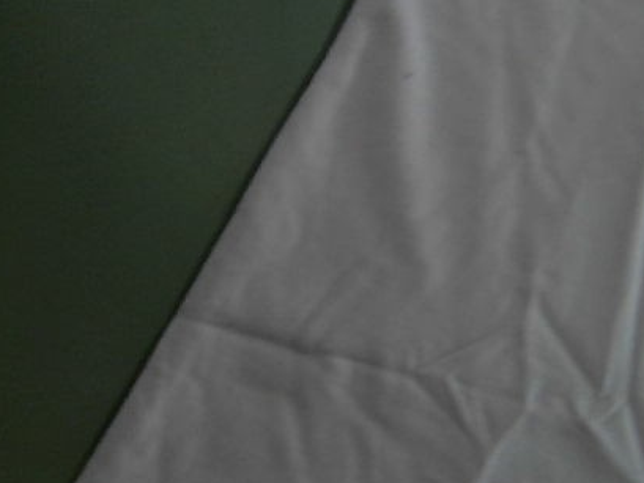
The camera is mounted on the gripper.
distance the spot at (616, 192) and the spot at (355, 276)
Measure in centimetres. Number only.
9.2
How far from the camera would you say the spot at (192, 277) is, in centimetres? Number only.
21.1
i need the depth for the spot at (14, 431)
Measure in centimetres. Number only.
19.9
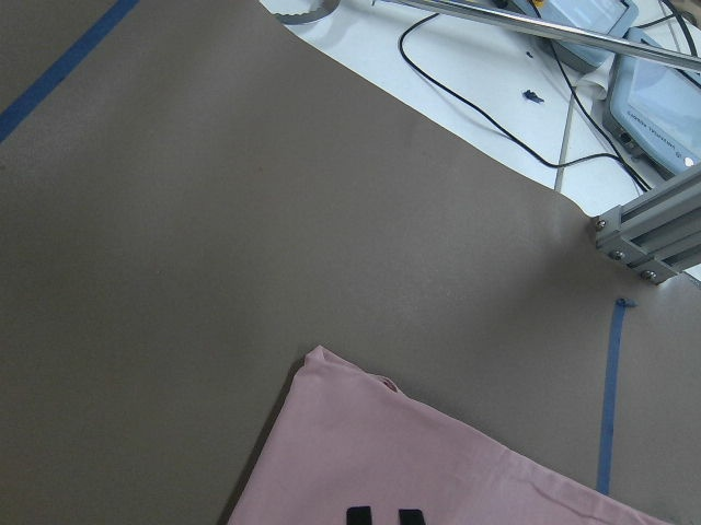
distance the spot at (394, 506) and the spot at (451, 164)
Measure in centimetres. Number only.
23.3
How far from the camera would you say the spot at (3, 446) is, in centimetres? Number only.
20.9
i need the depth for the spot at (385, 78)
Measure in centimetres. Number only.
53.8
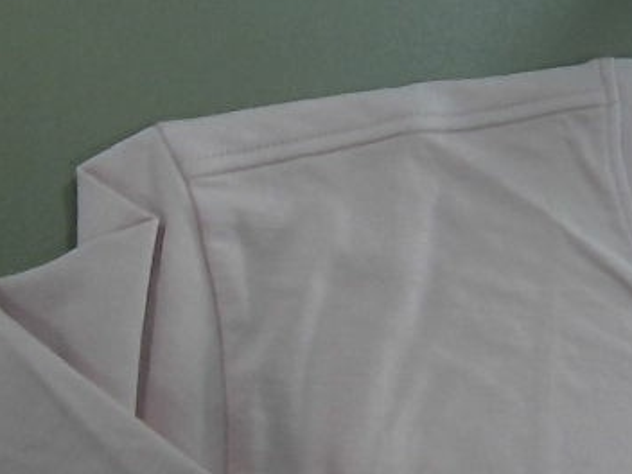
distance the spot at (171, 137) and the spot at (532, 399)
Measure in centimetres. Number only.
11.4
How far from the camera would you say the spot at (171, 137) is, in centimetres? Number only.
21.4
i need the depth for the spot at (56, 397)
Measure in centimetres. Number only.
18.9
